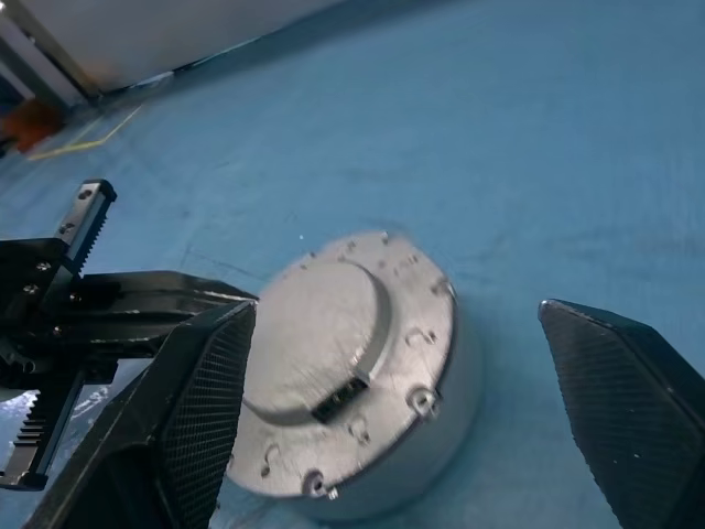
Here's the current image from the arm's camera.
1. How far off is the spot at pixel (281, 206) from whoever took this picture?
0.302m
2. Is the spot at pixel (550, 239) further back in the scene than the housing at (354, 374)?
yep
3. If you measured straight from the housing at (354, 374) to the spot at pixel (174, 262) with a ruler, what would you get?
0.220m
